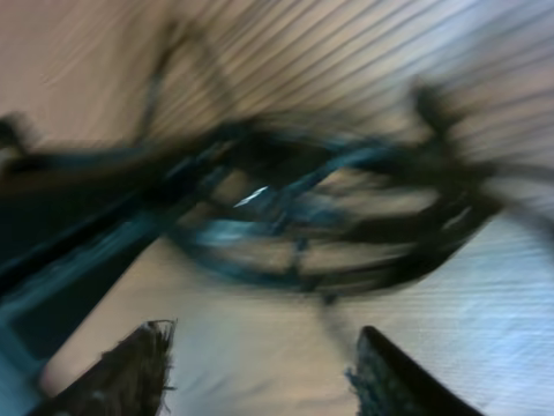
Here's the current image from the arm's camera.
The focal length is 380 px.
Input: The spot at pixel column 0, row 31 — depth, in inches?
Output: Roughly 12.9 inches from the viewpoint.
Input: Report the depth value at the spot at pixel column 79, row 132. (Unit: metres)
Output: Approximately 0.314 metres.
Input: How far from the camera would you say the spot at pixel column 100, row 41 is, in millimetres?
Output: Somewhere near 264 millimetres.
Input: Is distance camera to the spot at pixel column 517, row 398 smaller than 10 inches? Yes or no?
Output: yes
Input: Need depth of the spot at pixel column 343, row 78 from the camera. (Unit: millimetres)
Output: Around 183 millimetres.
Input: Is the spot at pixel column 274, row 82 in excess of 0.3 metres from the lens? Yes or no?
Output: no
